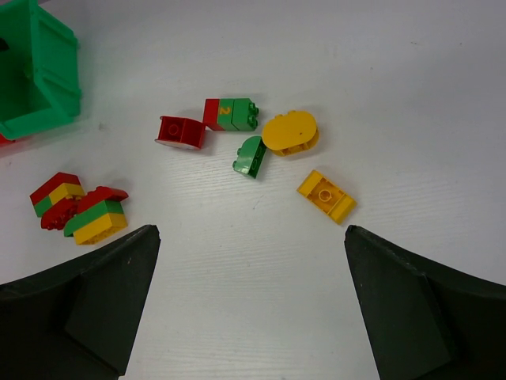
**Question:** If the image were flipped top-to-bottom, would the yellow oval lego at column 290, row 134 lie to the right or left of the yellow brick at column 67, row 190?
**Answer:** Right

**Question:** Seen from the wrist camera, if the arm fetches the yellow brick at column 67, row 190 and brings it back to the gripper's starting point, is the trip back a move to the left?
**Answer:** No

